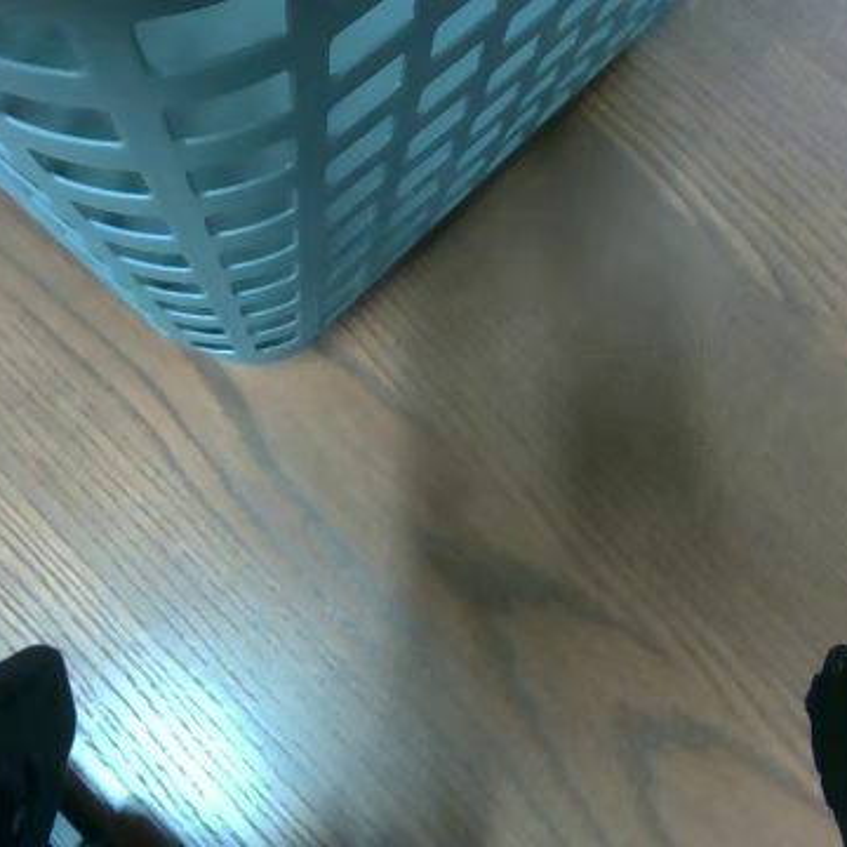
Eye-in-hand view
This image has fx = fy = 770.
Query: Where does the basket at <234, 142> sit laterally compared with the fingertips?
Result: The left/right displacement of the basket at <234, 142> relative to the tool tip is 4.4 cm to the left.
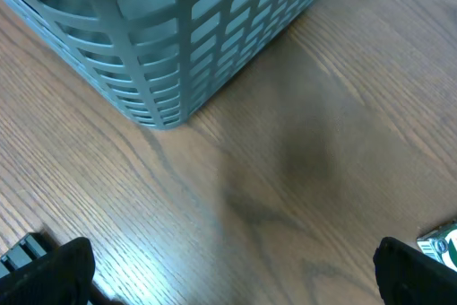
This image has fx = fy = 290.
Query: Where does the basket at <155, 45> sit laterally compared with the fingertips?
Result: The left/right displacement of the basket at <155, 45> relative to the tool tip is 4.4 cm to the left.
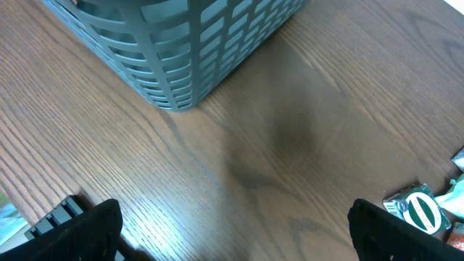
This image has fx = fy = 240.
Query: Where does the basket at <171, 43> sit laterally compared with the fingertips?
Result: The left/right displacement of the basket at <171, 43> relative to the tool tip is 4.4 cm to the left.
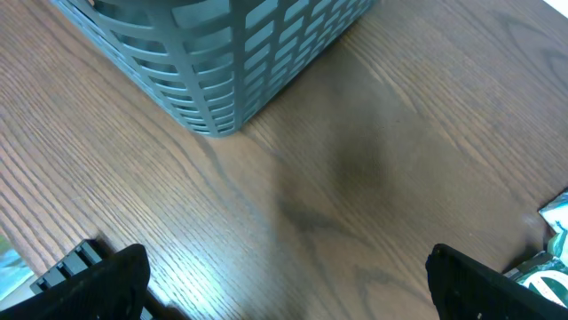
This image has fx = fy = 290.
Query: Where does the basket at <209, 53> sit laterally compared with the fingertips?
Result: The left/right displacement of the basket at <209, 53> relative to the tool tip is 4.4 cm to the left.
